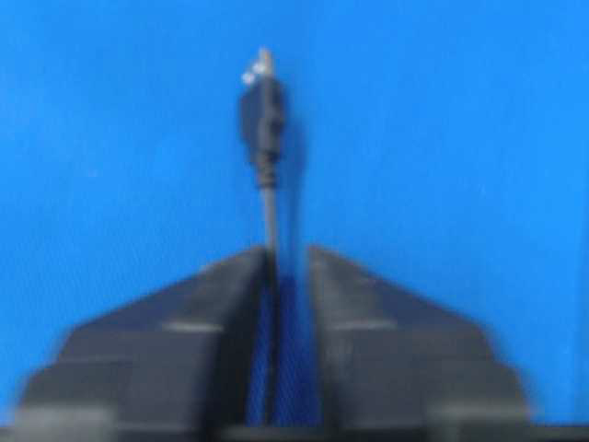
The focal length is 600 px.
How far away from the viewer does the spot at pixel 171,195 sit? 0.180 metres
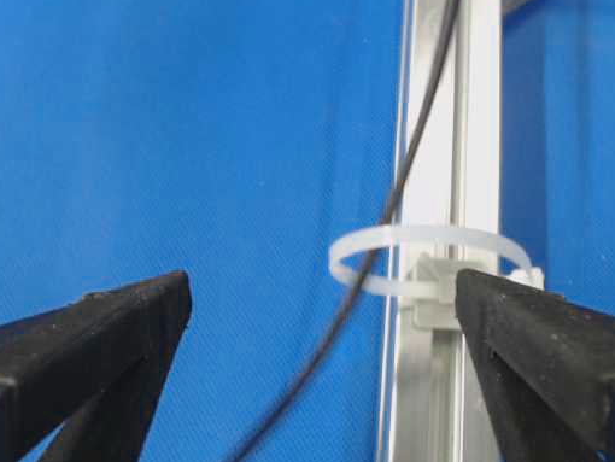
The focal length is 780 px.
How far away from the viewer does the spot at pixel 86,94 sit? 0.270 metres
